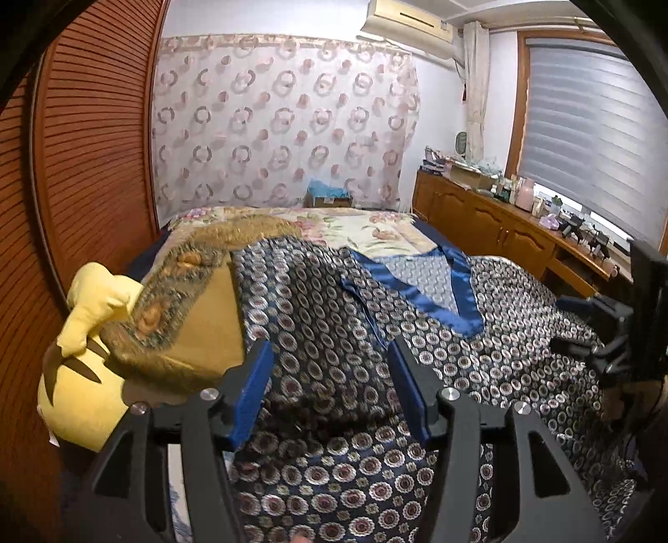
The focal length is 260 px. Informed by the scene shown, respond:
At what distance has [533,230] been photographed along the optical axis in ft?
3.777

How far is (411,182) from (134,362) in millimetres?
2484

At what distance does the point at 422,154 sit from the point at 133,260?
7.747ft

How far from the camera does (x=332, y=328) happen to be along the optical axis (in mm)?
251

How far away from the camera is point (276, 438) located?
0.134 m

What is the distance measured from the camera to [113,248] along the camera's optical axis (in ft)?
2.048

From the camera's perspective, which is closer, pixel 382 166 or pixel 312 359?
pixel 312 359

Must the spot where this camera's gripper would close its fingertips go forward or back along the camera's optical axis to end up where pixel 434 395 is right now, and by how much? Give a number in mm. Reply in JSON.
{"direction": "back", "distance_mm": 57}

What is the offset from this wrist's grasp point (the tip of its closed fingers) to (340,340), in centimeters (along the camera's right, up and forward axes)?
(0.8, -2.4, 11.0)

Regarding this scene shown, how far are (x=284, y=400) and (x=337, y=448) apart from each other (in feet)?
0.199

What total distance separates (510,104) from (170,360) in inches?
97.54

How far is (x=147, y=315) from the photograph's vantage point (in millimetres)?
190

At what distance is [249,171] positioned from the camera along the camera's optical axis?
1807 mm

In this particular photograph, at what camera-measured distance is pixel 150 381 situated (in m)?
0.152

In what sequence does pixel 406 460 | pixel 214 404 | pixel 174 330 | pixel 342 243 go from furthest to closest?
1. pixel 342 243
2. pixel 174 330
3. pixel 406 460
4. pixel 214 404

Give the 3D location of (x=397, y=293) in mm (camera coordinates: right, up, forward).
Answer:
(90, -20, 344)

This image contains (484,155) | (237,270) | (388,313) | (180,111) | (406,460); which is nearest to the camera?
(406,460)

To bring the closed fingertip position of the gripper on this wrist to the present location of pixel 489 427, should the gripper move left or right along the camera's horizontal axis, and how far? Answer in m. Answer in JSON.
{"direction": "right", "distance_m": 0.050}

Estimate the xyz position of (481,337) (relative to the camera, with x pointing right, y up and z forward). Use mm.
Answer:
(190, -75, 282)

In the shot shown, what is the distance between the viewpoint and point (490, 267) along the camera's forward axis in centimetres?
45.9

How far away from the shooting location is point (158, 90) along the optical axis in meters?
1.199

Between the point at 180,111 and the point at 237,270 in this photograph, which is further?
the point at 180,111

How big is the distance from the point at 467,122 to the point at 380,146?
88.1cm

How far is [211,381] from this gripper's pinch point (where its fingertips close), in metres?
0.090

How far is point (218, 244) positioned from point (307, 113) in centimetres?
185.8

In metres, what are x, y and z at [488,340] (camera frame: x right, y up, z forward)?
(0.197, -0.078, 0.274)
